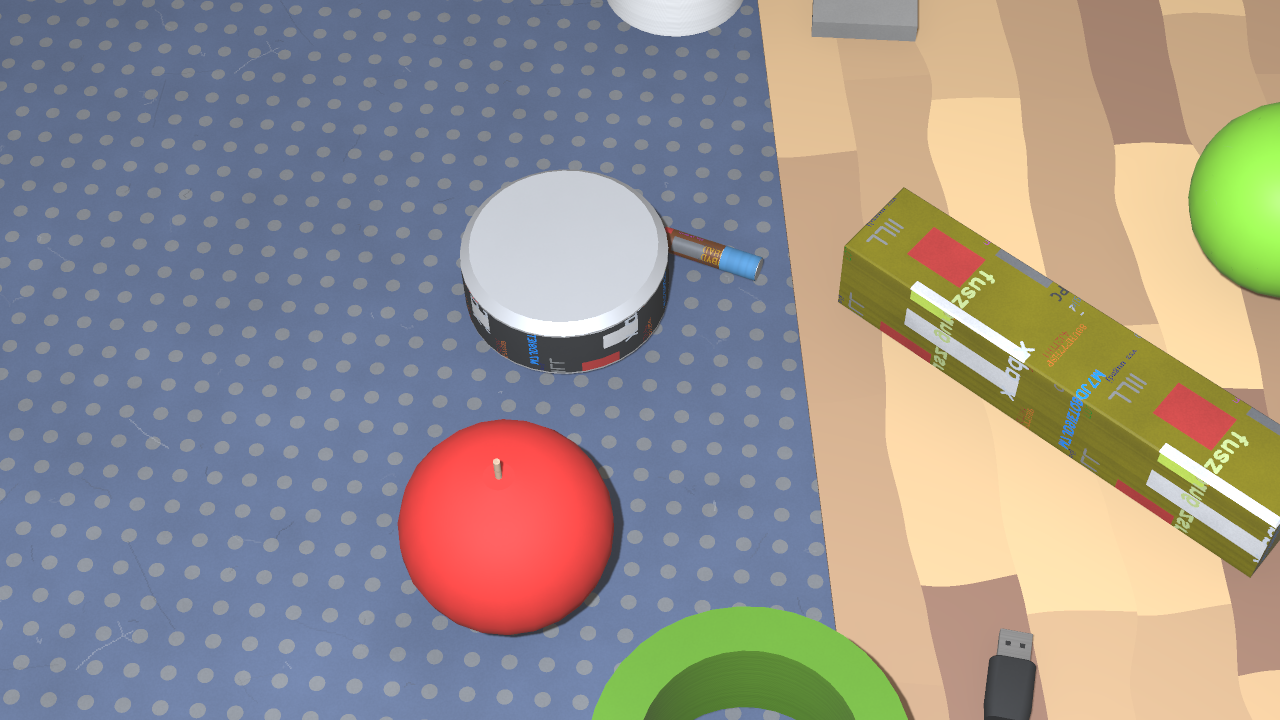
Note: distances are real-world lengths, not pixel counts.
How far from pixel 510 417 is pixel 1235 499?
28.1 cm

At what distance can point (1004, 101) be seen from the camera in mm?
874

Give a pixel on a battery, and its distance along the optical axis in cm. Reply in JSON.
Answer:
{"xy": [713, 254], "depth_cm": 82.0}

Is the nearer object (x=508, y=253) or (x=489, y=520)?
(x=489, y=520)

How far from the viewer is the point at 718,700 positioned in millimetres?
707

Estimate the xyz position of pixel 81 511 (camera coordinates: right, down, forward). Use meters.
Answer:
(-0.220, 0.060, 0.768)

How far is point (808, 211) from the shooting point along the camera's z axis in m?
0.84

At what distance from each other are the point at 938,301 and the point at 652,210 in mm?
125

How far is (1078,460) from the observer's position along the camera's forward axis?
0.77 meters

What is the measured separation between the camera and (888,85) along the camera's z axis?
34.65 inches

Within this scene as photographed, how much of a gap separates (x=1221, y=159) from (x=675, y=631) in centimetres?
29.6

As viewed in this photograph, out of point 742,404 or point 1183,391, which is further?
point 742,404

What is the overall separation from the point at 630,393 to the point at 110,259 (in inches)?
9.20

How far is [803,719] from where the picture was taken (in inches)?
27.83

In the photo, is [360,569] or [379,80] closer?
[360,569]

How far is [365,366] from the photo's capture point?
80.3cm

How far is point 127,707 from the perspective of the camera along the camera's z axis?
72.1 centimetres

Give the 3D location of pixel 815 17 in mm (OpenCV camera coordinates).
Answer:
(80, -156, 890)

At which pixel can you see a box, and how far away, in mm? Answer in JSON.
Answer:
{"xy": [1071, 376], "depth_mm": 744}
